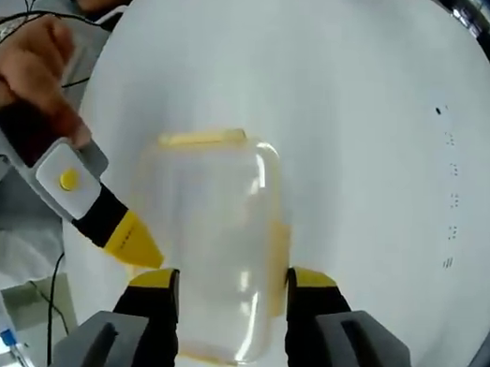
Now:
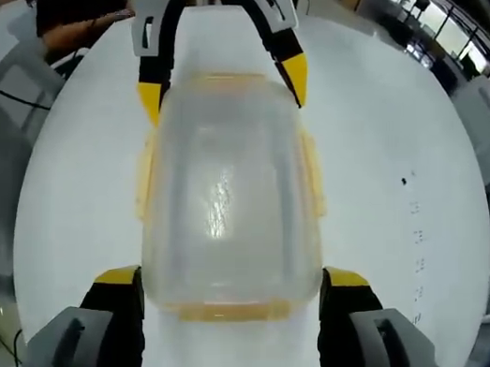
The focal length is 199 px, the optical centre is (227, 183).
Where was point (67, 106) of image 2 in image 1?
[118, 48]
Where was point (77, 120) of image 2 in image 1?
[130, 55]
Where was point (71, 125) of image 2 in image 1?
[125, 61]
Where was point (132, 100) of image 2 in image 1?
[182, 33]
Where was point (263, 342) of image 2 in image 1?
[303, 241]
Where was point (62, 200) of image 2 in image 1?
[119, 119]
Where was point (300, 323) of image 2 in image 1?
[339, 225]
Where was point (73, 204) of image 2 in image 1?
[130, 119]
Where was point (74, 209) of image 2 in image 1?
[131, 122]
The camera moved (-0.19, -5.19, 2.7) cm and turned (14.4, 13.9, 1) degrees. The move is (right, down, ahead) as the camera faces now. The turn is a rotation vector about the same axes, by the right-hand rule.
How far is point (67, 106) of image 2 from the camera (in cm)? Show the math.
Same point in image 1: (118, 48)
Lens distortion: too large to triangulate
Estimated depth ≈ 23.8 cm
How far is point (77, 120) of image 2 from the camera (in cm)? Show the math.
Same point in image 1: (130, 55)
Lens distortion: too large to triangulate
Estimated depth ≈ 22.5 cm
